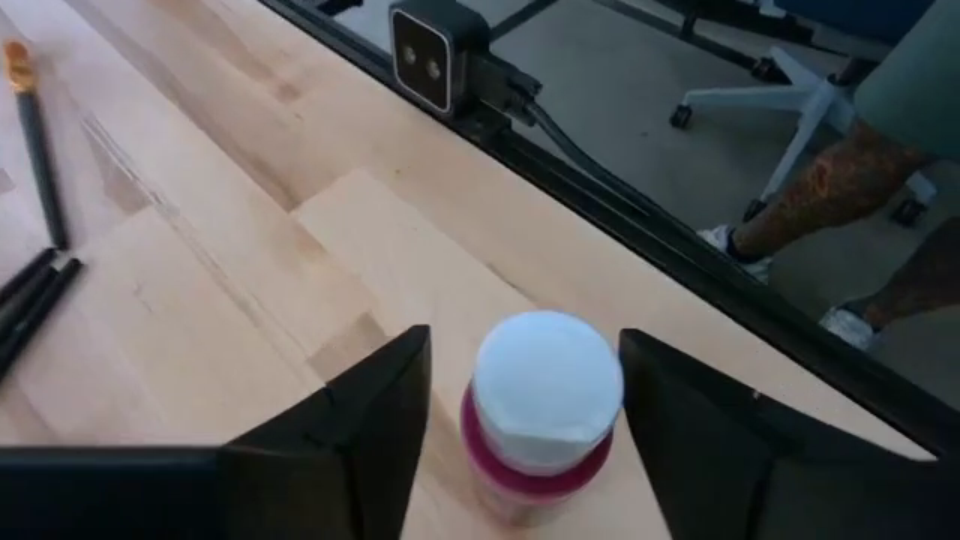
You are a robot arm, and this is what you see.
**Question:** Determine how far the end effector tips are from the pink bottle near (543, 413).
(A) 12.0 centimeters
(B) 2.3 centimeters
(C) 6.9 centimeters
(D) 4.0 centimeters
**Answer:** (B) 2.3 centimeters

